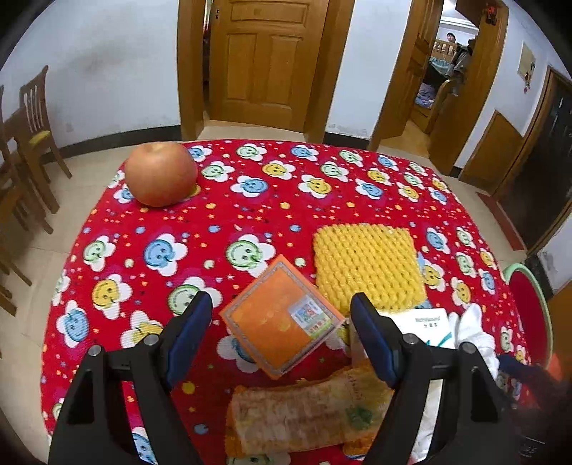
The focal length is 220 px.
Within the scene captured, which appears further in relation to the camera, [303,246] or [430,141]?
[430,141]

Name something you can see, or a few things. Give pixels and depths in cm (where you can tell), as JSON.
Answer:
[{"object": "orange snack wrapper", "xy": [304, 419], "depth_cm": 8.2}, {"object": "apple", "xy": [161, 174], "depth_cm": 17.0}, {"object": "yellow foam net", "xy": [368, 265]}, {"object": "orange box", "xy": [281, 318], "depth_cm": 9.1}, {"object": "red smiley tablecloth", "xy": [286, 207], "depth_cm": 21.6}]

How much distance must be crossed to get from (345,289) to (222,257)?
0.315ft

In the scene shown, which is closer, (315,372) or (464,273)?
(315,372)

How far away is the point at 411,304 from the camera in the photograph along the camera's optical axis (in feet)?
0.41

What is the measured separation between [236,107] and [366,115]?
96.7cm

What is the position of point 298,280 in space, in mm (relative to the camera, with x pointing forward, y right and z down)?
(96, 7, 19)

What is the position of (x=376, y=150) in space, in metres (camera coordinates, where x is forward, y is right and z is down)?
(1.496, 0.716, -0.664)

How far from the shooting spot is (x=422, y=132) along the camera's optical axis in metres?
2.36

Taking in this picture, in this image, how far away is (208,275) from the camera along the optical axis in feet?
0.52

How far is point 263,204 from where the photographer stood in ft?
0.70

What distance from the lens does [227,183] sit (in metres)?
0.23

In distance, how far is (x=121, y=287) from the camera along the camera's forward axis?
136 millimetres

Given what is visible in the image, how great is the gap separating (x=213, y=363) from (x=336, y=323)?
0.282 ft

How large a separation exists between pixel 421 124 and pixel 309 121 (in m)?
2.25

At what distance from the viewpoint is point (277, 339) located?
0.292ft

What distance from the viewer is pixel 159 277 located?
149 millimetres

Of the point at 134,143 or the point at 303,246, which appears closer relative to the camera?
the point at 303,246
